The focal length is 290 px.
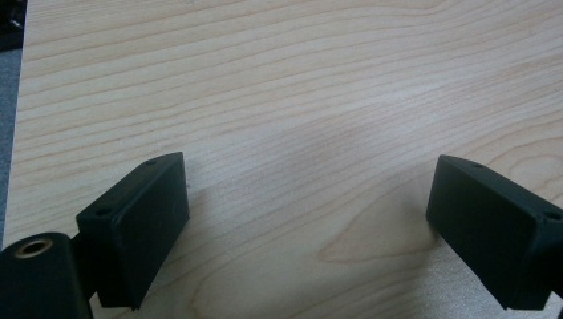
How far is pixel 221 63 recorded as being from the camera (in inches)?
5.29

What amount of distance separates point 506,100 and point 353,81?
67 millimetres

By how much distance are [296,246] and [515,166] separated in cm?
9.2

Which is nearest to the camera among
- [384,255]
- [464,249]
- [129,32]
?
[464,249]

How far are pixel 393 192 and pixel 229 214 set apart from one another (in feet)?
0.203

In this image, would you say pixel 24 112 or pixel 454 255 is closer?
pixel 454 255

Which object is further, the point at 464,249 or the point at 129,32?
the point at 129,32

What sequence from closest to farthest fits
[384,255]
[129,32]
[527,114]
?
1. [384,255]
2. [527,114]
3. [129,32]

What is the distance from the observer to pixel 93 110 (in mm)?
124

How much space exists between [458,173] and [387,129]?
0.045 meters

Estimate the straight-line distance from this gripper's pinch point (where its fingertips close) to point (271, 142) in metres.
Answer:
0.020

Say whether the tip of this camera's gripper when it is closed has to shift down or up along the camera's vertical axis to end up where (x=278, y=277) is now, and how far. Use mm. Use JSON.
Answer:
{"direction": "down", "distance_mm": 32}

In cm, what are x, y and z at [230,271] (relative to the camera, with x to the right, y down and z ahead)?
(-1.7, 3.8, 9.7)

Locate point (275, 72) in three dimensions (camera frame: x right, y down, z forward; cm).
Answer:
(-0.3, -4.0, 13.2)

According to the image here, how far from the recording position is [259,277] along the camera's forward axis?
0.315ft

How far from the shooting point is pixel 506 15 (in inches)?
5.82

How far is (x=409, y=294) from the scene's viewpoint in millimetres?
94

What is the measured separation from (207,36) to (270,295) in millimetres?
120

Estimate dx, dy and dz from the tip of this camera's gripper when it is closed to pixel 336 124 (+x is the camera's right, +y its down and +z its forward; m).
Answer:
(0.013, -0.022, 0.007)

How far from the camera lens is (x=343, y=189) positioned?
0.109 meters

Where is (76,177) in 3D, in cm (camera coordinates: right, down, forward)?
(-8.0, 0.7, 11.1)

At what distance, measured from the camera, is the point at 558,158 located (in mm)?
114

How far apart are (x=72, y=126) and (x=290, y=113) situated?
0.092 meters

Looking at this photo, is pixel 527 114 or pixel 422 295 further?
pixel 527 114

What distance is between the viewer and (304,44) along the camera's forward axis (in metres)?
0.139

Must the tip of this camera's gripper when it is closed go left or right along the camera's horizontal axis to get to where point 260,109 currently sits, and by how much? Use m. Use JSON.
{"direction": "left", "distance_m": 0.018}

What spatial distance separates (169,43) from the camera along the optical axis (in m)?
0.140
